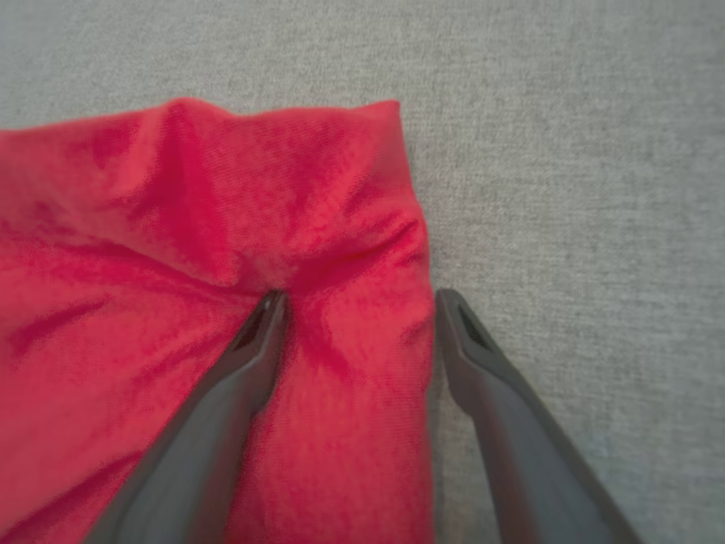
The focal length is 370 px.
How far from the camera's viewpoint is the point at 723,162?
0.097 metres

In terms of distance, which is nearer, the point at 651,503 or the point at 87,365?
the point at 651,503

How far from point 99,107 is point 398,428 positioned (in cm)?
18.2

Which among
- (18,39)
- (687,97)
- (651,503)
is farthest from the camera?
(18,39)

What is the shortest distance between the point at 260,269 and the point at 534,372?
2.95 inches

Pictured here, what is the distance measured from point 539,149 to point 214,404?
0.350 feet

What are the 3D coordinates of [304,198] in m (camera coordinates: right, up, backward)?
(-0.015, 0.019, -0.096)

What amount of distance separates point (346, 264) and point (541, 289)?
0.051 metres

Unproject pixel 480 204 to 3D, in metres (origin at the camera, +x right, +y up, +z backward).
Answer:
(0.033, 0.019, -0.106)

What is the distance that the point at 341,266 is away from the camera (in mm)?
103

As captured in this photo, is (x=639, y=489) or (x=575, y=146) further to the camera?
(x=575, y=146)

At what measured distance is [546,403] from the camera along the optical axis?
8.9 cm

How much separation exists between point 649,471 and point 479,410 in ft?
0.139

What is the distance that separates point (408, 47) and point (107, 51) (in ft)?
0.499

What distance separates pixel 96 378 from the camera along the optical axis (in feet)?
0.339

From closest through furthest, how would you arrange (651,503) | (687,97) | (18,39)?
(651,503) < (687,97) < (18,39)

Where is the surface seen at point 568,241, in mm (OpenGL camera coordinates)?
(53, 8, -98)

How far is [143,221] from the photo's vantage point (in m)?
0.101

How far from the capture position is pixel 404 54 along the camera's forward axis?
5.11 inches

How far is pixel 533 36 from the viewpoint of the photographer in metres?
0.122

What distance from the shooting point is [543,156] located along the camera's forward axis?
0.107 metres

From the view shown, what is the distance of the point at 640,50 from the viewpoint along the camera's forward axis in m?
0.113
